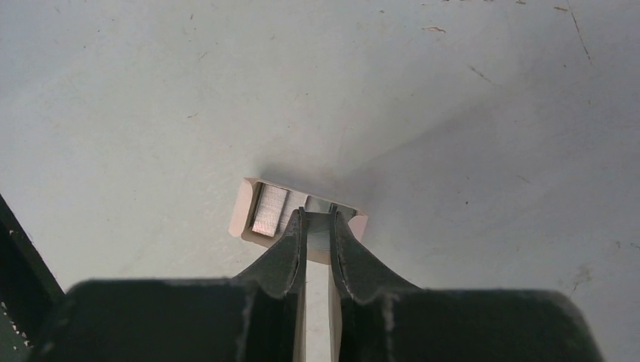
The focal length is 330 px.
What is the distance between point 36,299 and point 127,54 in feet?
0.521

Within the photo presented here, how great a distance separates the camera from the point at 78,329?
0.031 m

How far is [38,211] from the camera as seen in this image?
18.2cm

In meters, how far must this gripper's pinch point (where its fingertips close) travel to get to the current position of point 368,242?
0.040

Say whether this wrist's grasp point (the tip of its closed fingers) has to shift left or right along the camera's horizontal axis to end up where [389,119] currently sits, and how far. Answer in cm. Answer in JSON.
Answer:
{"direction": "right", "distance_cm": 3.5}

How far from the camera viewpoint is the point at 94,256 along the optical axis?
0.184m

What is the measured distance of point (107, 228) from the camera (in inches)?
7.14

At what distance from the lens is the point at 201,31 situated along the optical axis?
0.164 m

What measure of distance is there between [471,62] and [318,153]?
88 millimetres

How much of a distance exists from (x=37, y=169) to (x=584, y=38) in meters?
0.293

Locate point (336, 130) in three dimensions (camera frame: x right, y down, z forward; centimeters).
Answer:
(0.7, -2.6, 16.8)

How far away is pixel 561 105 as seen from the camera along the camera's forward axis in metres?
0.161

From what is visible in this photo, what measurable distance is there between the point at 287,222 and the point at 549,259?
5.56 inches

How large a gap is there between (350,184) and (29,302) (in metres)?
0.206

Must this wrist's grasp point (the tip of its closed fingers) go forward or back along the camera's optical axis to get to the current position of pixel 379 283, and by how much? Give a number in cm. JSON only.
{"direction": "back", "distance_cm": 7.6}

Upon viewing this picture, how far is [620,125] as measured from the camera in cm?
16.1

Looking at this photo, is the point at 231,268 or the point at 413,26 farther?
the point at 231,268

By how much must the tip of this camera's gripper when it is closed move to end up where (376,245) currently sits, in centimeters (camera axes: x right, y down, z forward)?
(3.1, 1.8, 2.6)

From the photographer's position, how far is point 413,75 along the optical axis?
0.533 ft

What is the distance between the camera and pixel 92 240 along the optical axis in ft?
0.600

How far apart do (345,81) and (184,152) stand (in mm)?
92

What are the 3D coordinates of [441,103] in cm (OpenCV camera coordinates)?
(6.0, -3.9, 16.4)

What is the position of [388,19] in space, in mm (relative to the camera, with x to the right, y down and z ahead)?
(32, -80, 159)
